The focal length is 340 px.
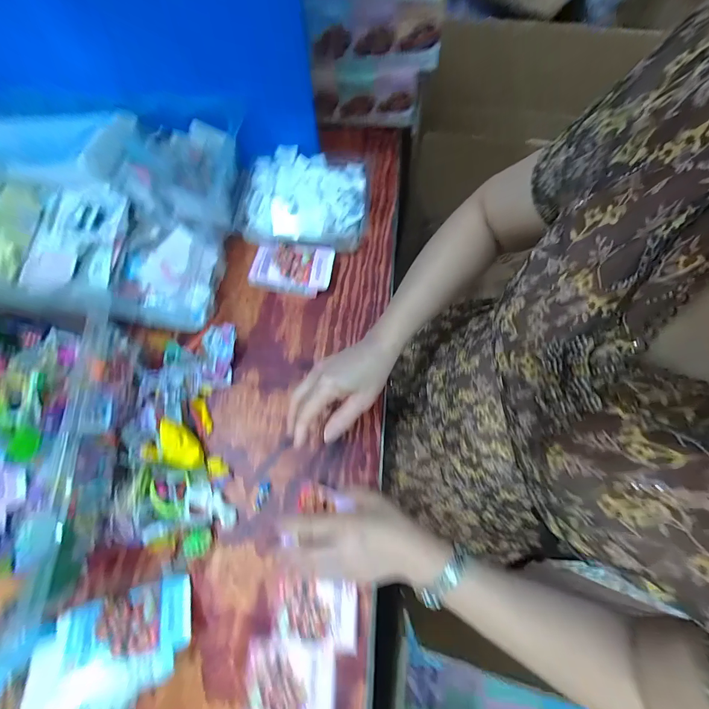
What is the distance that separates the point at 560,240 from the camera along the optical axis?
0.248 m

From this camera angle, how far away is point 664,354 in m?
0.190

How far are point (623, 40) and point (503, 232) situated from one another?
998 millimetres

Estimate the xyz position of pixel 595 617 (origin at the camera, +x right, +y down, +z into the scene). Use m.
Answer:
(0.207, 0.225, 0.294)

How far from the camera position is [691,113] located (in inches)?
7.02

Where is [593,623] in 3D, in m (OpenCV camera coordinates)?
(0.203, 0.229, 0.291)

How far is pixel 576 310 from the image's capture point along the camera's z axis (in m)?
0.225

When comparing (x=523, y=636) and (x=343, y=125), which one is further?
(x=343, y=125)

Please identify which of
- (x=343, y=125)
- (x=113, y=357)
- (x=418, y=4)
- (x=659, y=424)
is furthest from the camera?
(x=343, y=125)

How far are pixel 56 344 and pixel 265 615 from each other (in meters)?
0.409

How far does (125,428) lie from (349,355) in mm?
314

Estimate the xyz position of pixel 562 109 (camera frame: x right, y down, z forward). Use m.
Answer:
(0.572, -0.673, 0.940)

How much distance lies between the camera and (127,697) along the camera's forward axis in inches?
13.64

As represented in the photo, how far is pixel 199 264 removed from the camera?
1.603 feet

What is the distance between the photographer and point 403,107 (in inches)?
24.88

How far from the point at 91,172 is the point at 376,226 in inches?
16.15

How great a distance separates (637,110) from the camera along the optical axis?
20.7 cm

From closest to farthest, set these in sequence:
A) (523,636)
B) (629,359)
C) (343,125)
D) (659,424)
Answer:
(659,424) < (629,359) < (523,636) < (343,125)

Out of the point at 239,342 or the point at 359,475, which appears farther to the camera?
the point at 239,342

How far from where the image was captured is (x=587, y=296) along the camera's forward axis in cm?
22.0

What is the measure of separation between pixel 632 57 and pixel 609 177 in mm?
1145

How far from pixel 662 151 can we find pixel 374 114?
0.593 m

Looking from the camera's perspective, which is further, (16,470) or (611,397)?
(16,470)
